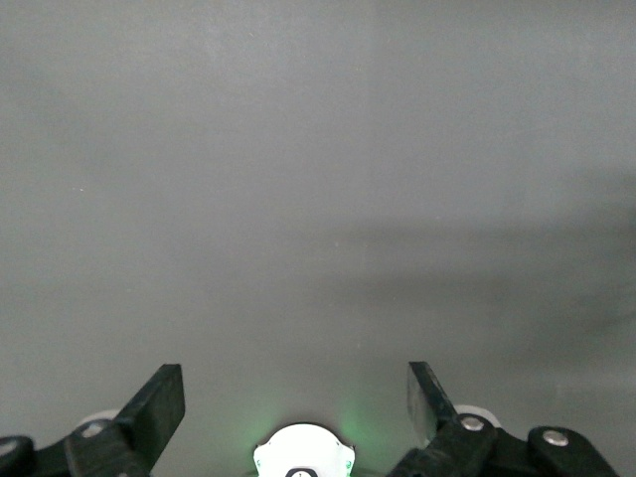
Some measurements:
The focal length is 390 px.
> Now find how far the surface at <514, 99> is from the surface at <303, 362>. Use centimetres. Round it. Format: JSON
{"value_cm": 52}
> I want to know how far the surface at <188, 143> is from the camera. Use centimetres. Round it. Format: JSON
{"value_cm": 55}
> Between the surface at <287, 122> and the surface at <303, 362>, which is at greater depth? Format: JSON
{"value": "surface at <303, 362>"}
> Tell me how far it is between the surface at <287, 122> and the surface at <32, 38>. Use centimetres. Round it. Format: JSON
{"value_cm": 35}
> The surface at <188, 143> and the surface at <311, 368>: distance? Use centimetres. Round it. Format: JSON
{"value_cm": 41}
> What's the z-distance of the surface at <514, 99> from the camera? Use centimetres. Round it. Format: JSON
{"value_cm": 53}
> How much distance separates the camera from the surface at <363, 172>? Use centimetres. Round it. Format: JSON
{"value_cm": 56}
